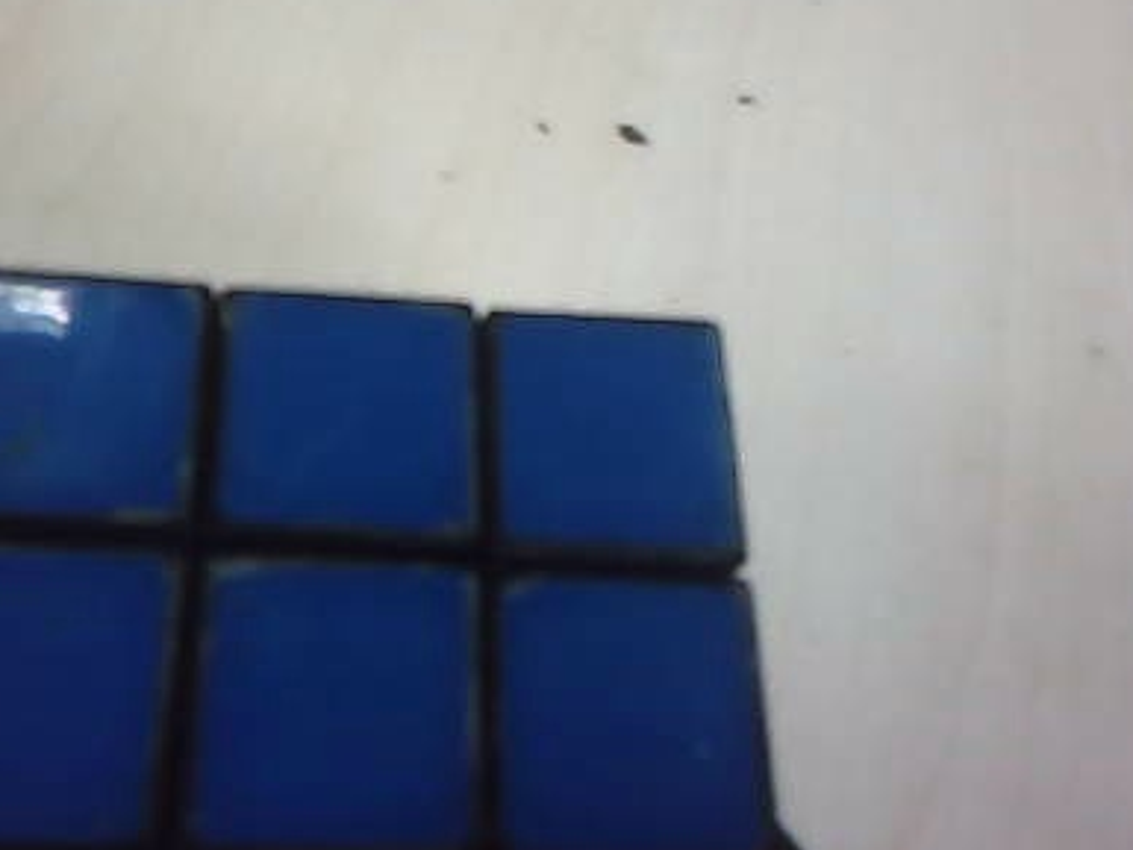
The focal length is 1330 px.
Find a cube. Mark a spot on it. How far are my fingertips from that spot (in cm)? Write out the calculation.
Where the fingertips would meet: at (315, 803), depth ≈ 9.5 cm
Cube: at (339, 663), depth ≈ 8.1 cm
Forward = object depth - fingertip depth = 8.1 - 9.5 = -1.4 cm
Right of the fingertips ≈ 0.3 cm
Down from the fingertips ≈ -1.4 cm
Total distance = √(forward² + right² + down²) = √((-1.4)² + 0.3² + (-1.4)²) = 2.0 cm
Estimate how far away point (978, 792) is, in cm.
17.2
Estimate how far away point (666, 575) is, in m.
0.088
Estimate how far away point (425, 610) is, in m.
0.084
